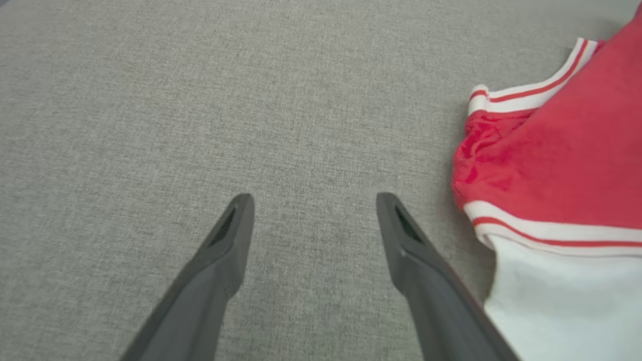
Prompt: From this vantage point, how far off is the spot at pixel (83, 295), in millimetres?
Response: 121 millimetres, roughly.

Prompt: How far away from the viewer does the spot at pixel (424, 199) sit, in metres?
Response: Maybe 0.152 metres.

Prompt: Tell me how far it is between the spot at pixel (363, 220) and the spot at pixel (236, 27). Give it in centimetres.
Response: Somewhere around 15.5 centimetres.

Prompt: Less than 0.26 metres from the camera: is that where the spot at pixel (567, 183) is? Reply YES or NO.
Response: YES

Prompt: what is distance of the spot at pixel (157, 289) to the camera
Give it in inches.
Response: Around 4.9 inches.

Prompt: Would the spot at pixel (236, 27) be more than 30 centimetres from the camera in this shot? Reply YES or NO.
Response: NO

